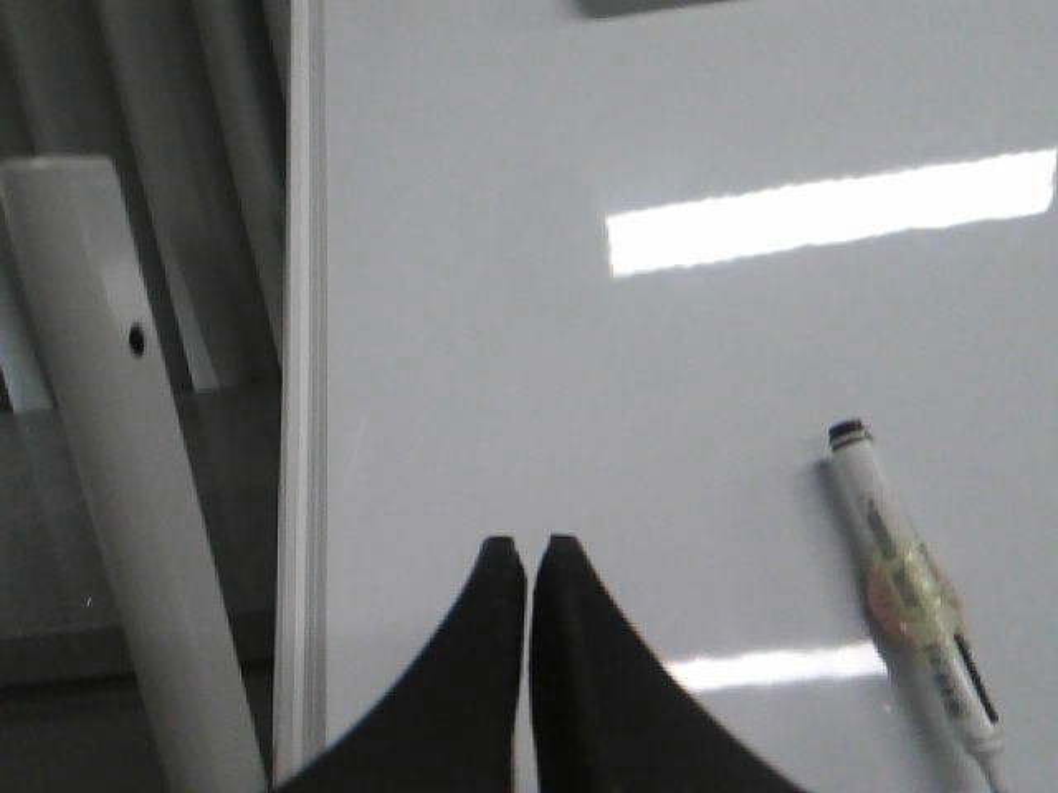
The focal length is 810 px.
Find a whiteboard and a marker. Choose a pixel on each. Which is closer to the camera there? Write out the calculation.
Whiteboard: pixel (501, 372), depth ≈ 34.4 cm
Marker: pixel (913, 602), depth ≈ 27.9 cm
Depths: 27.9 < 34.4
Answer: marker
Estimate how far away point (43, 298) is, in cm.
20.7
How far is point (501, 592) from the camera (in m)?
0.09
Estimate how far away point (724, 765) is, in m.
0.07
